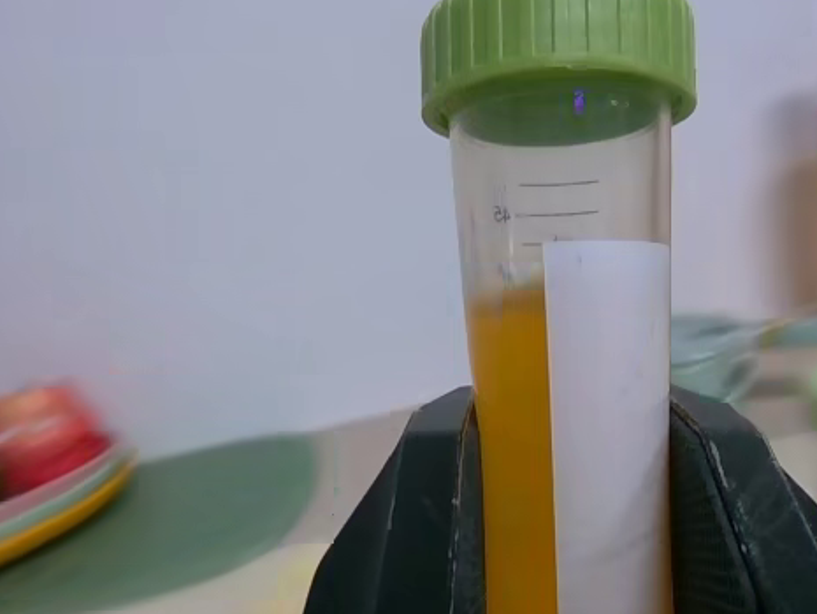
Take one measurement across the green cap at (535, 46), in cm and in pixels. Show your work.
Actual span ≈ 3.1 cm
Edge pixels: (422, 53), (692, 38)
Apparent span = √((692 - 422)² + (53 - 38)²) = 270 px
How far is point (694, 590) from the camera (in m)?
0.07
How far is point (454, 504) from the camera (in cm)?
6.9
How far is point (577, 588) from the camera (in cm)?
8.0
